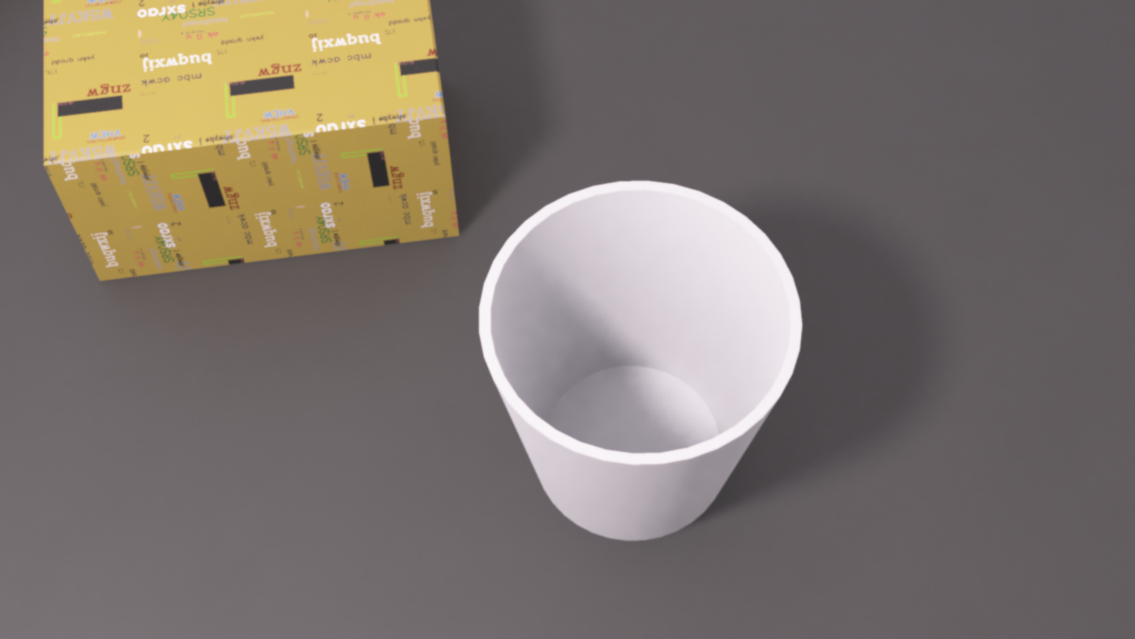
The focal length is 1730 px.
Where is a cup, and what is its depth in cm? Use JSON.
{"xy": [638, 349], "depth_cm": 55.8}
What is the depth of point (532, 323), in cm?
51.8
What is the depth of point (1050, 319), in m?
0.577
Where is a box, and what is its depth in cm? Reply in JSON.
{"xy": [243, 129], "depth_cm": 52.8}
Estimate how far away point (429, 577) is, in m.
0.535
